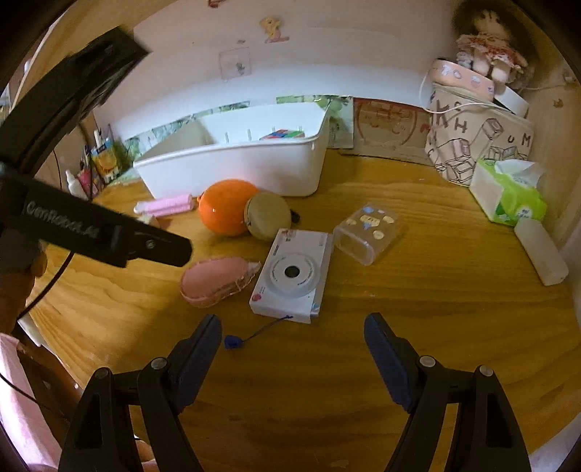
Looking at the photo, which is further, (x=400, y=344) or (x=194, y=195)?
(x=194, y=195)

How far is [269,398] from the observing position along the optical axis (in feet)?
0.448

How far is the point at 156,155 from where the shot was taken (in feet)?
1.071

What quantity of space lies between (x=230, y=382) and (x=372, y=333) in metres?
0.113

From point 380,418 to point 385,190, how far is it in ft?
0.904

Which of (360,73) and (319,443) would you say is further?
(360,73)

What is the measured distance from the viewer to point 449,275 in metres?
0.187

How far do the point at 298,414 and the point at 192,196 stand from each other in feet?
1.056

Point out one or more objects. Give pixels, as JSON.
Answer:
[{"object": "colour cube", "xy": [281, 135]}]

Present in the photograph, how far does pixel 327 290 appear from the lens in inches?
7.62

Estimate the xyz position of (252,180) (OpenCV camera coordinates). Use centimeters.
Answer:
(-5.4, -9.8, 27.4)

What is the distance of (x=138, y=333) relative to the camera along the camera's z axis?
176mm

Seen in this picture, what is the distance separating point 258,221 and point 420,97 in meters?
0.406

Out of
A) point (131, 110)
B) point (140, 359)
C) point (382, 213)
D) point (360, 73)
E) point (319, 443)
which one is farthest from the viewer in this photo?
point (131, 110)

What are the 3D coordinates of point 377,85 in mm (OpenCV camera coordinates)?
(159, -328, 312)

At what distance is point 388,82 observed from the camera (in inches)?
11.86

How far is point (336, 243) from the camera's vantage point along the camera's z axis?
0.721ft

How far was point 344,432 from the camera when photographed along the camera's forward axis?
11.4cm
